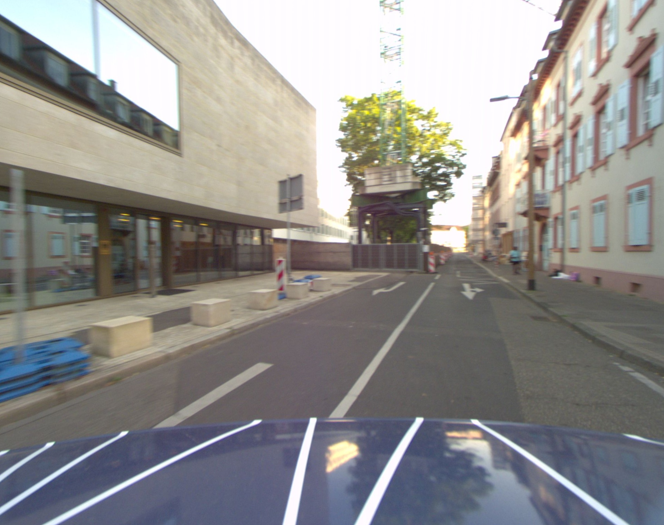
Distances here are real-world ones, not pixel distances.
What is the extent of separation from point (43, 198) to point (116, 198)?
5.97ft

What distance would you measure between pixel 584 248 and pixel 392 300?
344 inches

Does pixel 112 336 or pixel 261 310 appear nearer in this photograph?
pixel 112 336

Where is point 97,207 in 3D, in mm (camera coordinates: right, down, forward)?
(-7002, -1641, 8930)

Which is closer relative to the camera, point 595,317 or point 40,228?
point 595,317

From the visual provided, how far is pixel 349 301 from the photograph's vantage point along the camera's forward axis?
1057 cm

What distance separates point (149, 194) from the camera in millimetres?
8130

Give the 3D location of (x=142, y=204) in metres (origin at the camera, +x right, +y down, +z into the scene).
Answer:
(-5.55, -1.68, 8.80)

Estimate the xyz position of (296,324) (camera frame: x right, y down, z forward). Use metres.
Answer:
(-0.89, 1.48, 7.49)

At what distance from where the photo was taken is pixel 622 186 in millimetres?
10375

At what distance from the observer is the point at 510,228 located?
31.8 m

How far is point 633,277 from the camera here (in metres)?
9.74

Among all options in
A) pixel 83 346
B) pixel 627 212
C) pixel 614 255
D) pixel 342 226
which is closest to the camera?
pixel 83 346

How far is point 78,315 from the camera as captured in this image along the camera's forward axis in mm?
7587

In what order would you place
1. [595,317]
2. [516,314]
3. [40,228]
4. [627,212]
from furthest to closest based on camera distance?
[40,228]
[627,212]
[516,314]
[595,317]

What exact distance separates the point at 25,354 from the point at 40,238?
73.3 feet

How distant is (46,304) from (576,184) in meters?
20.8

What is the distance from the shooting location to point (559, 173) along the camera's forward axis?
17182mm

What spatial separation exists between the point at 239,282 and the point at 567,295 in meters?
13.3

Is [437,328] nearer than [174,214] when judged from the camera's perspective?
Yes

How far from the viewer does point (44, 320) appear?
689 centimetres

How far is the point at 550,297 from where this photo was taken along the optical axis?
1060cm

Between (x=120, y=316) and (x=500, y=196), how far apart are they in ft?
139
